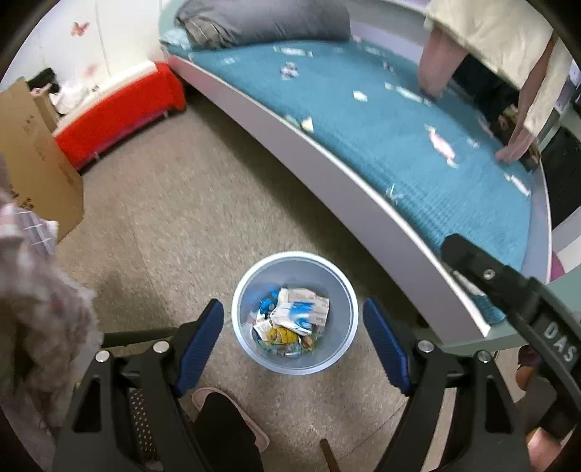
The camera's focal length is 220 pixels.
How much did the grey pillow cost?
I can't tell from the photo.
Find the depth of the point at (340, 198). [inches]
Seen from the camera, the point at (340, 198) lies at a depth of 17.6 inches.
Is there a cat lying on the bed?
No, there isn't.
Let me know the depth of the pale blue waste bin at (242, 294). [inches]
From the viewpoint of this photo, the pale blue waste bin at (242, 294) is 16.6 inches away.
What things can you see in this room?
I can see a round bin with rubbish in it, a bed with a blue patterned cover, a grey pillow, a brown box, something red on the floor, a slipper, some hanging cloth and black gripper parts.
